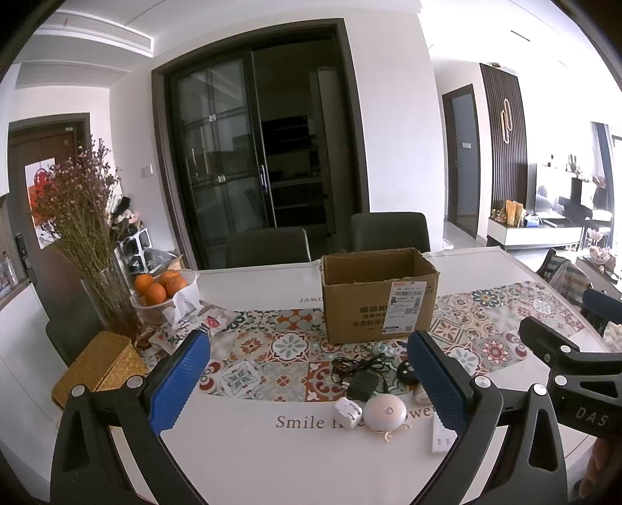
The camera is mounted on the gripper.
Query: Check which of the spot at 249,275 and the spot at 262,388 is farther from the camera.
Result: The spot at 249,275
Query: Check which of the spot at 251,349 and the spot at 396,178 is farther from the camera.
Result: The spot at 396,178
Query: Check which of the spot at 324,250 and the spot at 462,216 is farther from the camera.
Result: The spot at 462,216
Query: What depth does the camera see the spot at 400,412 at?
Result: Approx. 0.300 meters
